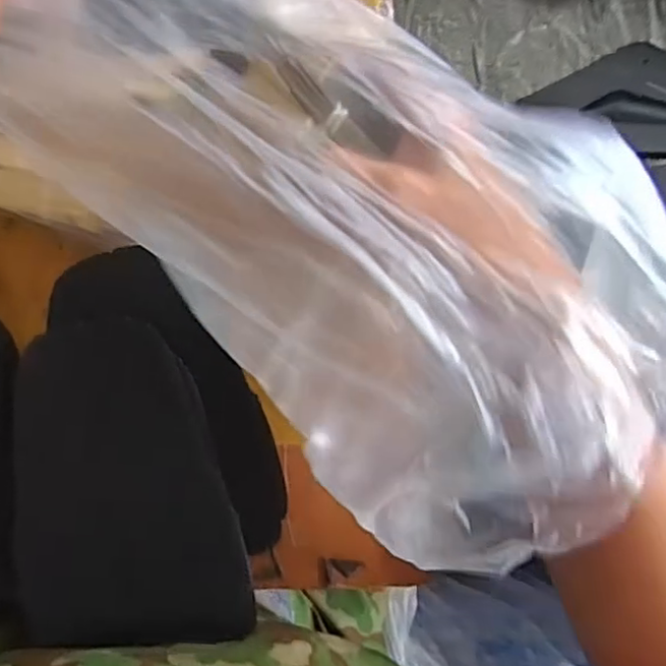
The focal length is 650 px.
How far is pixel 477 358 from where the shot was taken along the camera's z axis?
0.226 metres

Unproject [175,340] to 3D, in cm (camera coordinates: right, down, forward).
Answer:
(-7.7, 0.3, 29.8)

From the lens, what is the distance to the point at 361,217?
24.8 cm

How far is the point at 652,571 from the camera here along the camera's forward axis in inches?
11.78

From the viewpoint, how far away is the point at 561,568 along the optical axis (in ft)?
1.093

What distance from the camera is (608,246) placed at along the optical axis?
242 millimetres

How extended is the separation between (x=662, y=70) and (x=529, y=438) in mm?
307

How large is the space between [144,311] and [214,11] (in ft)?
0.476

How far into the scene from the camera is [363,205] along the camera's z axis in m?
0.251

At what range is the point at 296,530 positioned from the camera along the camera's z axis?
1.179 feet

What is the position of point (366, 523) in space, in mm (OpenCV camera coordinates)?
(10, 78, 280)

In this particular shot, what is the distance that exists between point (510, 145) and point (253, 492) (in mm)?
185

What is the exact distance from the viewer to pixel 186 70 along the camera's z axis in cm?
27.4

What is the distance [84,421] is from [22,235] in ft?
0.405

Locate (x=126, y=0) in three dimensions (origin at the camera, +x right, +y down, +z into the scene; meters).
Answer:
(-0.098, -0.158, 0.285)

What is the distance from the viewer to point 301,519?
360 millimetres

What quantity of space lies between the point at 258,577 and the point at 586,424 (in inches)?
7.83

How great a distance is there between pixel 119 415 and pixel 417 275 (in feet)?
0.505
